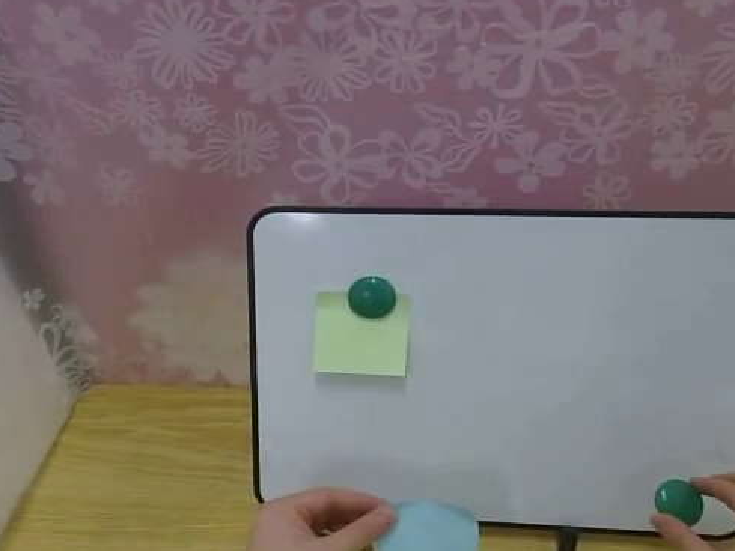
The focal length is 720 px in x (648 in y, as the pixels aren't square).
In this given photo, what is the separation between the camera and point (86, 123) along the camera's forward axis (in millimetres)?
575

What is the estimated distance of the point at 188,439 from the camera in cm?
75.3

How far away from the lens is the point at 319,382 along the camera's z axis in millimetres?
592

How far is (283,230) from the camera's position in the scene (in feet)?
1.912

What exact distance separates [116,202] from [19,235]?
0.114 meters

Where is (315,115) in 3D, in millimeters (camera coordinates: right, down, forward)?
(-40, -135, 573)

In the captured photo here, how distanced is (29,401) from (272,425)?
244mm

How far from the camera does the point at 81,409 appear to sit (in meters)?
0.784

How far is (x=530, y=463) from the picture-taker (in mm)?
568

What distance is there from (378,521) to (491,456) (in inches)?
4.91

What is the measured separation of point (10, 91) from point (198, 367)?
0.349m

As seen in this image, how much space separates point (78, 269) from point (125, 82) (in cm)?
23.1

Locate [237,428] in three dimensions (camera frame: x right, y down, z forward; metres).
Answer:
(-0.142, 0.185, 0.767)

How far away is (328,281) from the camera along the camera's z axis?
0.583 meters

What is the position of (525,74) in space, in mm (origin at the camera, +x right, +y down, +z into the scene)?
(112, -157, 536)

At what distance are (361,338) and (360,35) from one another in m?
0.248

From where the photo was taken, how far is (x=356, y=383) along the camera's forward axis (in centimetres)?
58.9

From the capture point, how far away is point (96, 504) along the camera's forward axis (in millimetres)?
676
